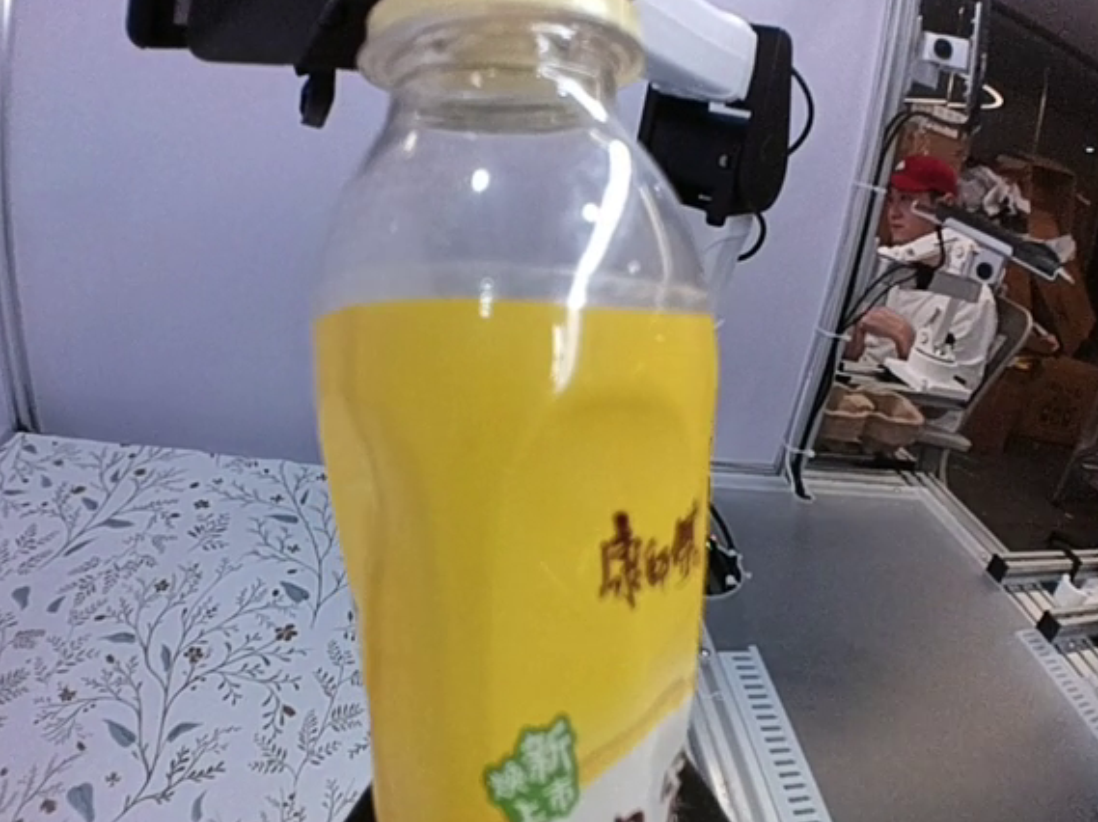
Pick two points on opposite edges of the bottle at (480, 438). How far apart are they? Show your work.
Actual size ≈ 3.2 cm
Opposite edges: (323, 438), (711, 438)
Size in pixels = 711 − 323 = 388 px
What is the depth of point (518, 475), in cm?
4.6
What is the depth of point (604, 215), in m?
0.05
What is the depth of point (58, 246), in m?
0.63
